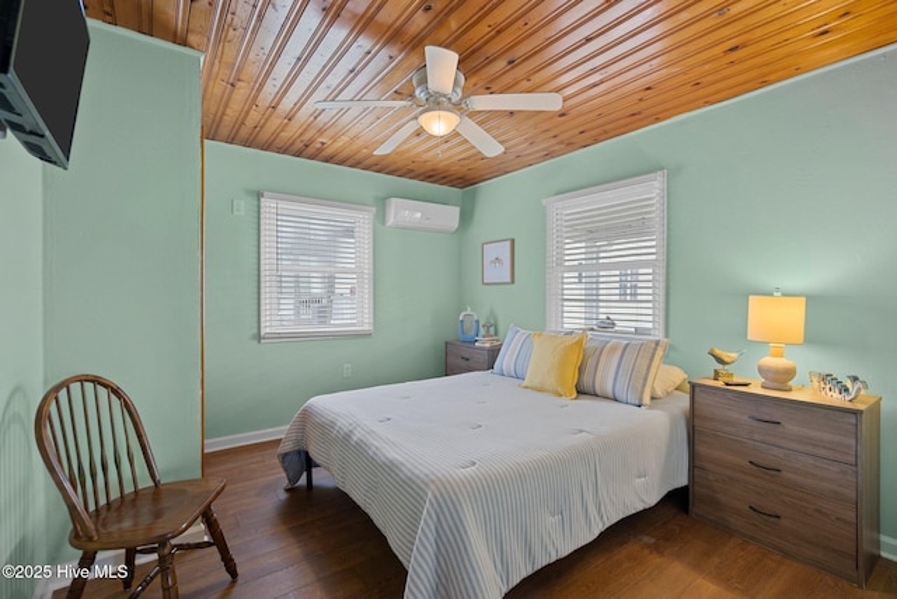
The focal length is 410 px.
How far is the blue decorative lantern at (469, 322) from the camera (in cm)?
445.7
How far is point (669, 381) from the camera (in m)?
2.695
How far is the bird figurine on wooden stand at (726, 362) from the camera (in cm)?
241.4
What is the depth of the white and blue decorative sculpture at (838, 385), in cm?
196.3
